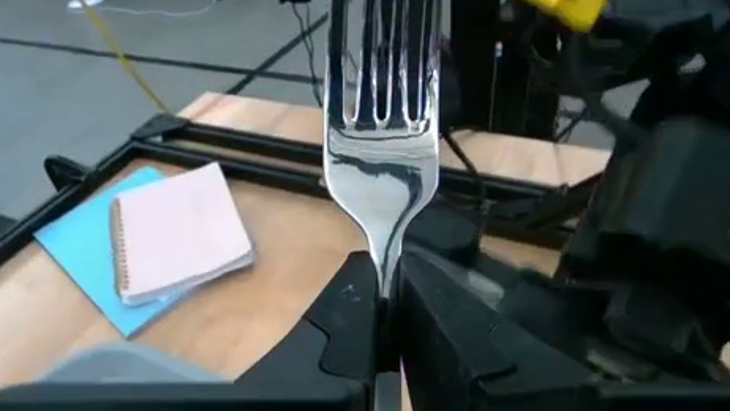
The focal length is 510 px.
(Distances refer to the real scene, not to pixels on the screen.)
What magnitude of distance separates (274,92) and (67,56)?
1.648 m

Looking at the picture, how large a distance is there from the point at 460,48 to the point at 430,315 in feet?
2.535

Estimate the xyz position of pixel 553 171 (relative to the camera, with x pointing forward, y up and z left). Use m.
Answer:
(0.573, 0.038, -0.207)

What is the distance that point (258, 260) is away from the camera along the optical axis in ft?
1.670

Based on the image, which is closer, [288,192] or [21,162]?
[288,192]

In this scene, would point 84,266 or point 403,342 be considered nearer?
point 403,342

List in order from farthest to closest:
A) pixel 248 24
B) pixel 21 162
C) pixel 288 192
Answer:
pixel 248 24
pixel 21 162
pixel 288 192

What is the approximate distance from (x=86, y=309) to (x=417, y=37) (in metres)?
0.475

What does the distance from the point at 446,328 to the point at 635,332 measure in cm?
12.5

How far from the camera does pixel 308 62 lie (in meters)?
2.872

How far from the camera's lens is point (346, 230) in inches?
20.99

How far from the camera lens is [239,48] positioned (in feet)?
10.180

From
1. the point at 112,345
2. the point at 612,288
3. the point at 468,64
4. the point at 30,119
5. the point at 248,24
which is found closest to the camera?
the point at 612,288

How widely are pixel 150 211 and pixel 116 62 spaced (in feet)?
9.832

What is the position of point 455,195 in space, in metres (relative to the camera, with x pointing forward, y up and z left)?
(0.538, 0.011, -0.094)

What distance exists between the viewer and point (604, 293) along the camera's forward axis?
178 mm

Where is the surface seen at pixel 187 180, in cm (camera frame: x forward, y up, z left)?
(58.7, 2.9, 20.8)

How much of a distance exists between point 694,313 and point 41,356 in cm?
48.3

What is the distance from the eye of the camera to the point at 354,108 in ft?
0.373

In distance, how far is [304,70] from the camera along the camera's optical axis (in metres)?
2.817

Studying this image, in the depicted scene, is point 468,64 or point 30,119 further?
point 30,119

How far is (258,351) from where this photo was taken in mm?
427

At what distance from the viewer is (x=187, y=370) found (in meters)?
0.387
